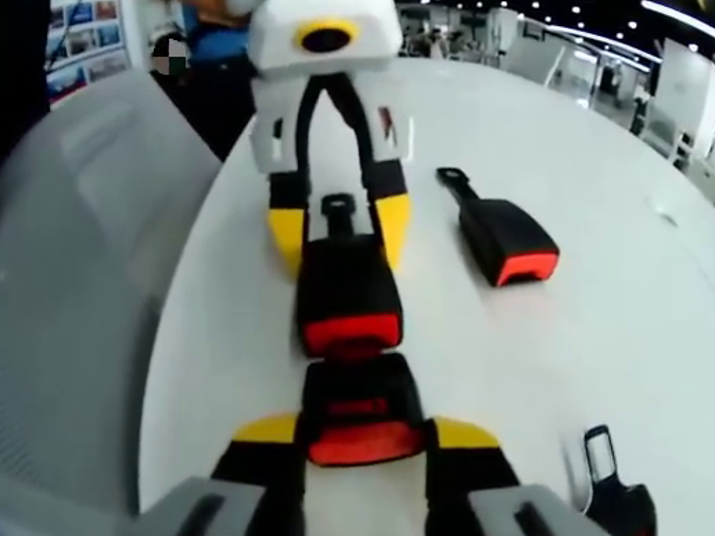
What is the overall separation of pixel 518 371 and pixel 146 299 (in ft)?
0.88

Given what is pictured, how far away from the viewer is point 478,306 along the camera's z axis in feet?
0.55

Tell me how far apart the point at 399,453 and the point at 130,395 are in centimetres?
17.7

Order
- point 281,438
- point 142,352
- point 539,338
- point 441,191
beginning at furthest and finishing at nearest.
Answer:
1. point 441,191
2. point 142,352
3. point 539,338
4. point 281,438

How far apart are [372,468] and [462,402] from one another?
5.5 centimetres

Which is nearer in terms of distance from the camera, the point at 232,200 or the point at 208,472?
the point at 208,472

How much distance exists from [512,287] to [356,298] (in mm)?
109

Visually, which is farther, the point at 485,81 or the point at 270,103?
the point at 485,81

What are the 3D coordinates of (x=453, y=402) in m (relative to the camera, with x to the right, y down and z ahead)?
(0.048, 0.065, 0.127)

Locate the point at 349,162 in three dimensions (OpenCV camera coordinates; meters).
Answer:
(-0.008, -0.116, 0.308)

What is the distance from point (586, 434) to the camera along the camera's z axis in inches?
3.62

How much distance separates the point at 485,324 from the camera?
0.16m

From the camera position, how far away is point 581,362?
0.430ft

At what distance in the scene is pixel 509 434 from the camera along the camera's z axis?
111 millimetres

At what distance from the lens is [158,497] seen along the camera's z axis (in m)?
0.09

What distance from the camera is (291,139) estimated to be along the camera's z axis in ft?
0.52

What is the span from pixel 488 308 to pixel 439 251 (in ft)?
0.18

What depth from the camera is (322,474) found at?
0.11 metres

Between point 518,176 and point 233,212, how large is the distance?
0.30m

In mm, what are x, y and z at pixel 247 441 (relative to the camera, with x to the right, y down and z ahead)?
(-36, 55, 78)

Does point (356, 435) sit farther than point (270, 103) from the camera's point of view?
No

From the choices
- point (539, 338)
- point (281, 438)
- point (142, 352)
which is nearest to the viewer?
point (281, 438)

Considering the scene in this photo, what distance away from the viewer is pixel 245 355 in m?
0.15
